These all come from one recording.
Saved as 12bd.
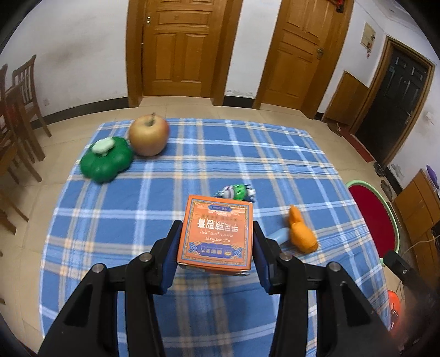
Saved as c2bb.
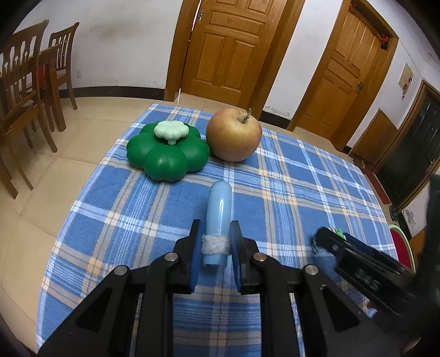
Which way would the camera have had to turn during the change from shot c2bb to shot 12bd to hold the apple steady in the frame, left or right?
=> Left.
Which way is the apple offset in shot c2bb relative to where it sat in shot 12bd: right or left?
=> Right.
